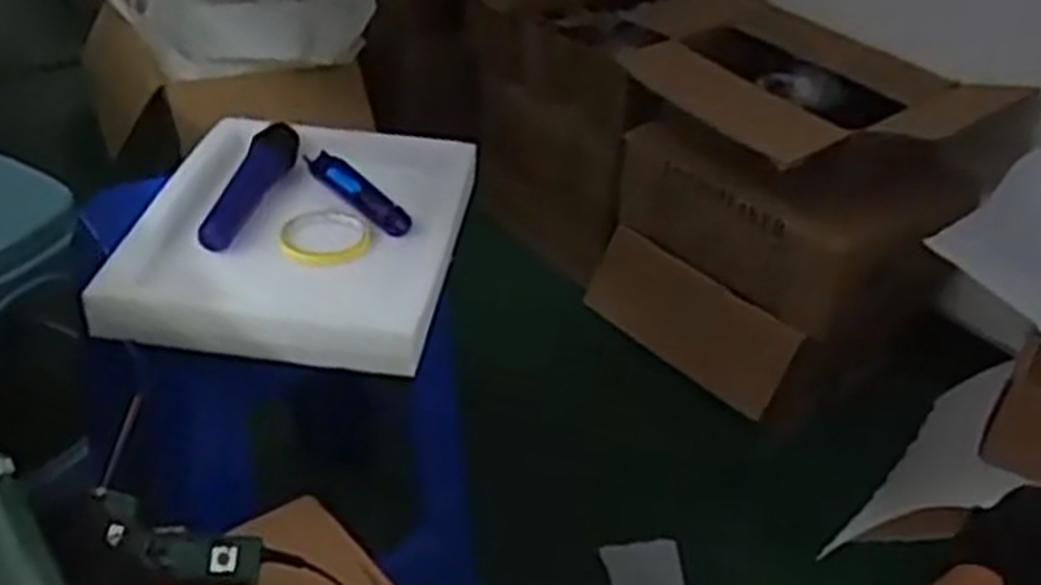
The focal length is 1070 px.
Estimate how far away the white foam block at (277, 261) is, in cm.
104.8
